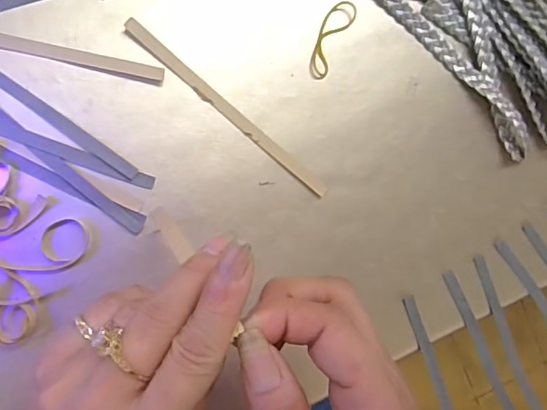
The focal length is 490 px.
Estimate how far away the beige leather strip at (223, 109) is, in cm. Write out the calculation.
Endpoints: (125, 21), (324, 193)
Physical size: about 17.8 cm
Size in the image = sqrt((324 - 125)^2 + (193 - 21)^2) = 263 px
Depth = focal length * physical size / size in the image = 490 * 17.8 / 263 = 33.2 cm
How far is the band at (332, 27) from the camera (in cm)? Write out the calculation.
Endpoints: (349, 0), (311, 77)
Physical size: about 6.0 cm
Size in the image = sqrt((349 - 311)^2 + (77 - 0)^2) = 86 px
Depth = focal length * physical size / size in the image = 490 * 6.0 / 86 = 34.2 cm
